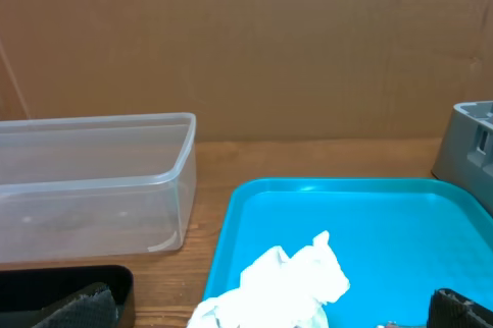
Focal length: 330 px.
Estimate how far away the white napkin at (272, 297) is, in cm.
25.8
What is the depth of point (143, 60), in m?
0.570
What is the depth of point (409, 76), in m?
0.571
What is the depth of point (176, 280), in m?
0.327
